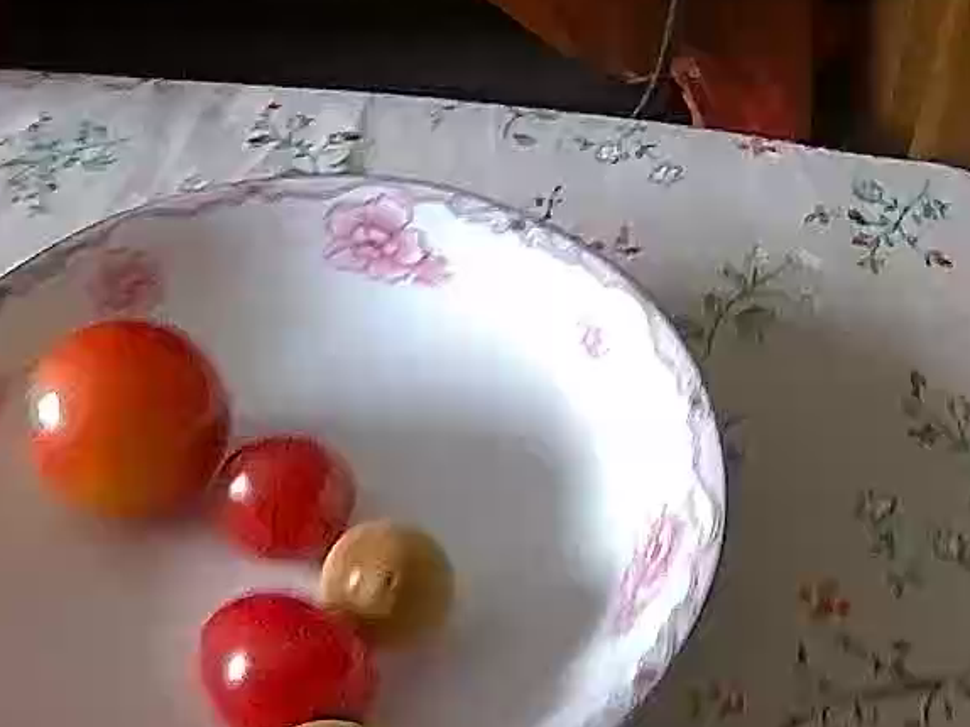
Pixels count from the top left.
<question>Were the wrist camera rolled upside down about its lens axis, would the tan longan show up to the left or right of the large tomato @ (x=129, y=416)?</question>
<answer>left</answer>
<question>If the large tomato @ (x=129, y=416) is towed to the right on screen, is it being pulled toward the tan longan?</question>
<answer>yes</answer>
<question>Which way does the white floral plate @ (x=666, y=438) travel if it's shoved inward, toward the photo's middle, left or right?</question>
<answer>left</answer>
